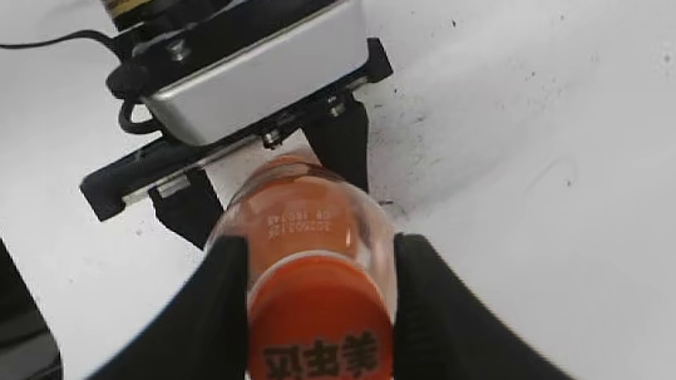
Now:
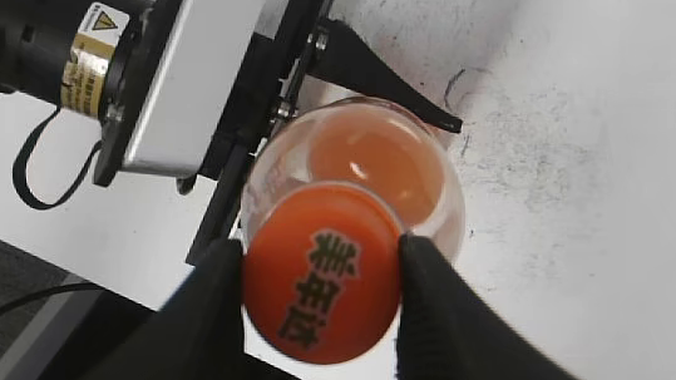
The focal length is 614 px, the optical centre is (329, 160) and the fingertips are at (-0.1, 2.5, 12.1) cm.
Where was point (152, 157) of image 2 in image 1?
[181, 109]
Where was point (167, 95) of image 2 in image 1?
[239, 75]
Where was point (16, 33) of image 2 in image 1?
out of view
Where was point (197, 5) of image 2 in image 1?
[316, 32]
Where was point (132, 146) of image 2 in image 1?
[174, 88]
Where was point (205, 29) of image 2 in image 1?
[305, 52]
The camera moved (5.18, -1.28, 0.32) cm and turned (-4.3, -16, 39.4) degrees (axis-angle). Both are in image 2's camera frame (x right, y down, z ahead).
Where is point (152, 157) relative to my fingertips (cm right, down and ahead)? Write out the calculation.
Same point in image 1: (181, 109)
Lens distortion: small
Corrected for the turn = (181, 109) rotated by (4.3, 16, -39.4) degrees = (328, 115)
Shift in x = 328 − 152 = 176 px
Pixels from centre = 328 − 329 = -1 px
Depth = (focal length × move right − pixels from centre × move ahead) ÷ shift = (614 × 5.18 − (-1) × 0.32) ÷ 176 = (3180.52 − (-0.32)) ÷ 176 = 3180.84 ÷ 176 = 18.1 cm
Right of the camera = (x − centre x) × depth ÷ focal length = (152 − 329) × 18.1 ÷ 614 = -5.2 cm
Down from the camera = (y − centre y) × depth ÷ focal length = (157 − 160) × 18.1 ÷ 614 = -0.1 cm
From the fingertips = (right, down, depth) − fingertips = (-5.2, -0.1, 18.1) − (-0.1, 2.5, 12.1) = (-5.1, -2.6, 6.0) cm
Between the fingers? no
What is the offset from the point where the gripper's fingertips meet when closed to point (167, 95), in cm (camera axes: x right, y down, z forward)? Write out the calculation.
Same point in image 1: (239, 75)
Lens distortion: small
Corrected for the turn = (239, 75) rotated by (4.3, 16, -39.4) degrees = (349, 52)
Shift in x = 349 − 167 = 182 px
Pixels from centre = 349 − 329 = 20 px
Depth = (focal length × move right − pixels from centre × move ahead) ÷ shift = (614 × 5.18 − 20 × 0.32) ÷ 182 = (3180.52 − 6.4) ÷ 182 = 3174.12 ÷ 182 = 17.4 cm
Right of the camera = (x − centre x) × depth ÷ focal length = (167 − 329) × 17.4 ÷ 614 = -4.6 cm
Down from the camera = (y − centre y) × depth ÷ focal length = (95 − 160) × 17.4 ÷ 614 = -1.8 cm
From the fingertips = (right, down, depth) − fingertips = (-4.6, -1.8, 17.4) − (-0.1, 2.5, 12.1) = (-4.5, -4.3, 5.3) cm
Between the fingers? no
